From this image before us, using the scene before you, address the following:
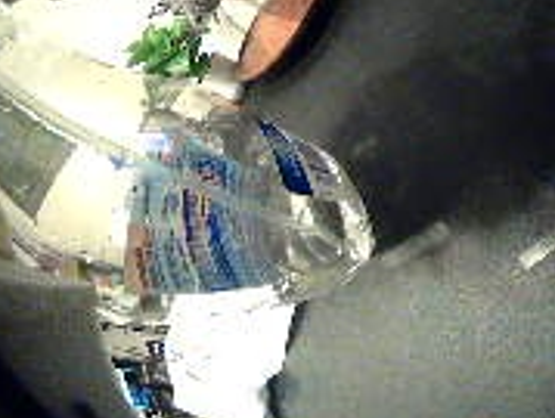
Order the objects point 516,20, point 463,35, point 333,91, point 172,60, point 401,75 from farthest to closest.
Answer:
point 172,60
point 333,91
point 401,75
point 463,35
point 516,20

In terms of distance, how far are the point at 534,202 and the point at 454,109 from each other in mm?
74

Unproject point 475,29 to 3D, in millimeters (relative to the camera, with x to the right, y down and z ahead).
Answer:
(128, -106, 82)

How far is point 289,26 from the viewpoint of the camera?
0.276 m

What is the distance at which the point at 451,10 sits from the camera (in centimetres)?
9.4

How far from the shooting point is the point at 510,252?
3.38 inches

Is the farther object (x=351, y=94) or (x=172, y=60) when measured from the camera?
(x=172, y=60)

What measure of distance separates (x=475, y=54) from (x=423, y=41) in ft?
0.157

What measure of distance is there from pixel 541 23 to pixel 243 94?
0.477 meters

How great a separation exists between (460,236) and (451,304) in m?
0.040

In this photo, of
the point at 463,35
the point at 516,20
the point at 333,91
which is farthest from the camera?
the point at 333,91

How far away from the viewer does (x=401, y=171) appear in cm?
14.2

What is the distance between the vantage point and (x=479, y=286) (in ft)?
0.327

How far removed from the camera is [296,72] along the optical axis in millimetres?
276

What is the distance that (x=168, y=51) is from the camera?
32.7 cm

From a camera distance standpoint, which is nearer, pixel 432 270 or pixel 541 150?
pixel 541 150

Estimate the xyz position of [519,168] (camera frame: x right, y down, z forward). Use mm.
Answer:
(119, -6, 79)

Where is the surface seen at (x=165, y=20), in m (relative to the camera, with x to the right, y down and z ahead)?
(-0.325, -0.429, 0.452)

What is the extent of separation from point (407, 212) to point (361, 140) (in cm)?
7.0

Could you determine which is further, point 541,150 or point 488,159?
point 488,159

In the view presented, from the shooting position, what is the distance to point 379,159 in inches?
6.18

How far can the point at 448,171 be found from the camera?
0.114 meters

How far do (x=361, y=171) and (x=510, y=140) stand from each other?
0.107 metres
